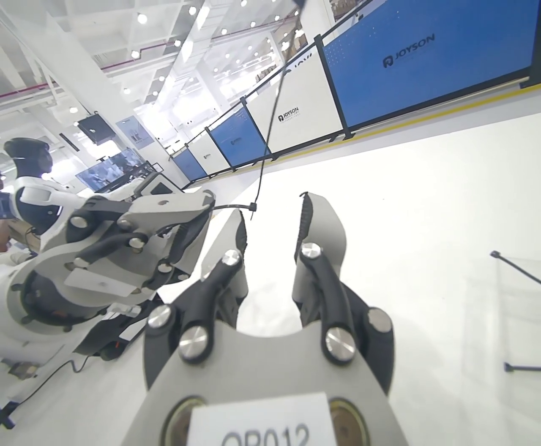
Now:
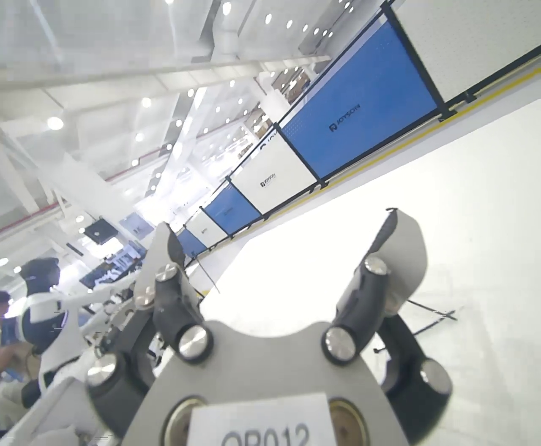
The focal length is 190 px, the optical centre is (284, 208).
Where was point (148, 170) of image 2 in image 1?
[151, 69]
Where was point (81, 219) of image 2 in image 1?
[75, 111]
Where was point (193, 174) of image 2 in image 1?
[202, 88]
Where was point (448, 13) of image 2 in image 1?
out of view
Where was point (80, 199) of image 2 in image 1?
[73, 85]
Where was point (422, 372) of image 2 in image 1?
moved
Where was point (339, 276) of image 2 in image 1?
[403, 243]
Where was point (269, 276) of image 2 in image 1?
[290, 219]
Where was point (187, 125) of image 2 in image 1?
[202, 16]
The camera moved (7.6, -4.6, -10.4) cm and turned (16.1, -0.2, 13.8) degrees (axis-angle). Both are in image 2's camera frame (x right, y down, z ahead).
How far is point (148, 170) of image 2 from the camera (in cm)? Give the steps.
In image 1: (151, 69)
Lens distortion: small
Without the rotation = (151, 69) rotated by (-16.1, 0.2, -13.8) degrees = (148, 168)
Disparity in y = 168 - 170 = -2 px, too small to triangulate
Estimated depth ~ 484.7 cm
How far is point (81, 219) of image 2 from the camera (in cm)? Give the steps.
In image 1: (75, 111)
Lens distortion: small
Without the rotation = (75, 111) rotated by (-16.1, 0.2, -13.8) degrees = (79, 218)
Disparity in x = 79 - 81 = -2 px, too small to triangulate
Estimated depth ~ 324.3 cm
